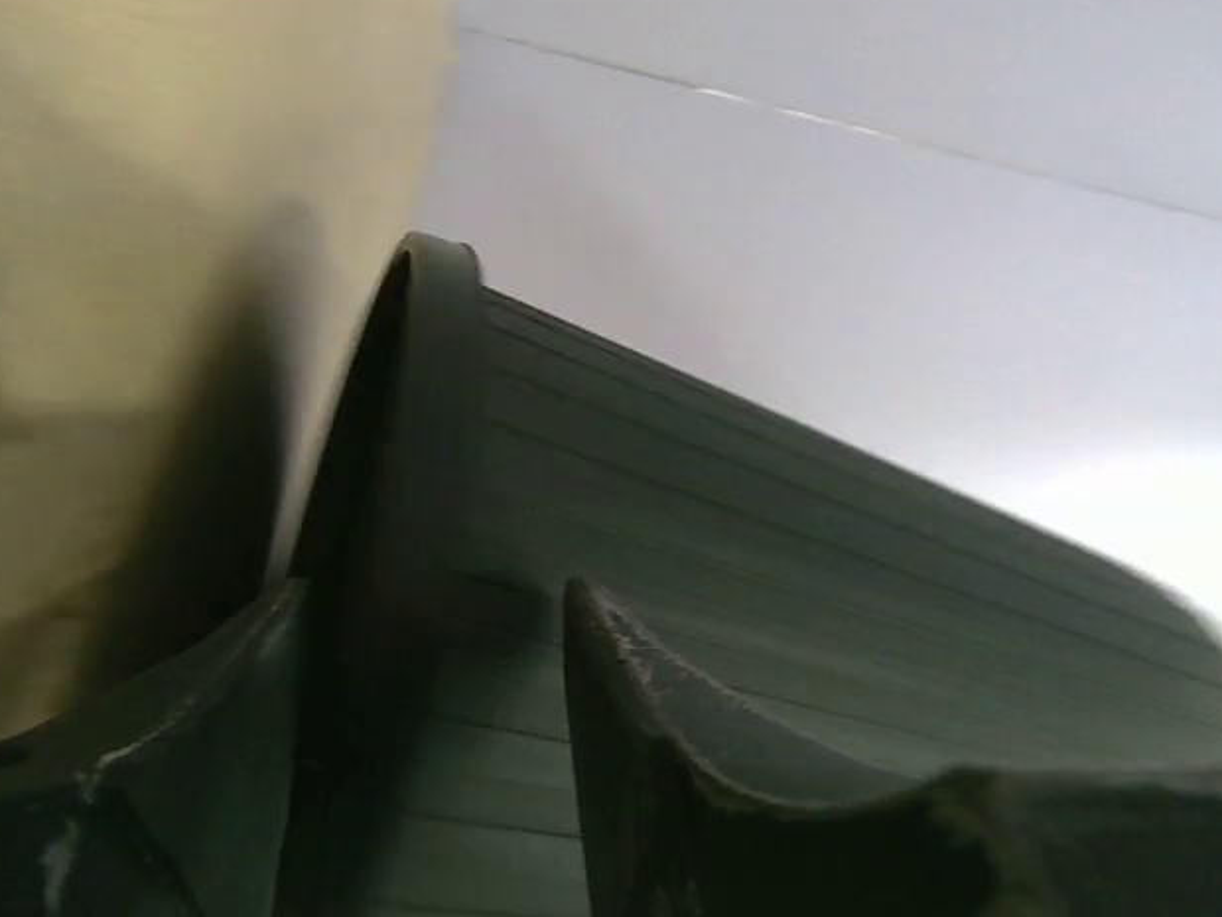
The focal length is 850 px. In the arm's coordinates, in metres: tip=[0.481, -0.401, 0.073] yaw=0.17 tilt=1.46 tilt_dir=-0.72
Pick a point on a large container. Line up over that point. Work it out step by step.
Large container: pixel (541, 462)
Spot straight below the gripper: (100, 528)
Gap right in the picture: about 0.024 m
Gap up in the picture: about -0.005 m (measured parallel to the ground, though from here the point appears above the landing spot)
Picture right, in the arm's axes = (cos(yaw), sin(yaw)) = (cos(0.17), sin(0.17)) = (0.986, 0.169)
Picture up, in the arm's axes = (-sin(yaw), cos(yaw)) = (-0.169, 0.986)
Move = gap right * picture right + gap up * picture up = 0.024 * (0.986, 0.169) + (-0.005) * (-0.169, 0.986) = (0.025, -0.001) m
Goal = tip + move = (0.481, -0.401) + (0.025, -0.001) = (0.506, -0.402) m
Length of the move = sqrt(0.025^2 + (-0.001)^2) = 0.025 m
Lined up already (within 0.02 m)? 0.025 >= 0.02, so no
